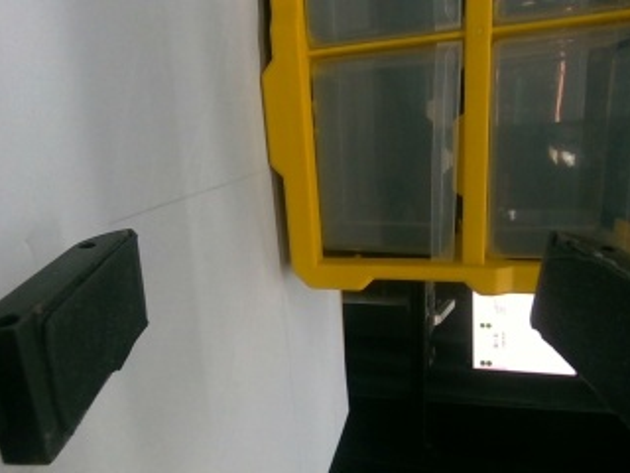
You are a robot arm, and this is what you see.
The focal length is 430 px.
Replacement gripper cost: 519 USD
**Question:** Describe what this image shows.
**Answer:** A gripper's two dark jaws frame a white surface and a yellow-framed unit with clear compartments, with a dark area and a bright white panel at lower right.

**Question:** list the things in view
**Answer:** Two dark gripper jaws, a yellow frame with clear bins, a white surface and a bright white panel.

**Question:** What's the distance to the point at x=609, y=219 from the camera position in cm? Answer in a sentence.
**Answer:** From the viewpoint of this photo, the point at x=609, y=219 is 22.1 cm away.

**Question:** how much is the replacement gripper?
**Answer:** 519 USD

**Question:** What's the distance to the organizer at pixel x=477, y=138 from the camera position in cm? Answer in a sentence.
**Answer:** The camera sees the organizer at pixel x=477, y=138 at a depth of 22.3 cm.

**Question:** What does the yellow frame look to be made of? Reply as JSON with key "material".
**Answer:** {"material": "plastic"}

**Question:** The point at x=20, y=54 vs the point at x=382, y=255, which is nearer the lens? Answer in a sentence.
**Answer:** Between the point at x=20, y=54 and the point at x=382, y=255, the one that comes first in depth is the point at x=20, y=54.

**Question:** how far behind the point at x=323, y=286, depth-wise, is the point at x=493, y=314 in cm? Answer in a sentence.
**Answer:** Along the optical axis, the point at x=493, y=314 lies beyond the point at x=323, y=286 by 113.3 cm.

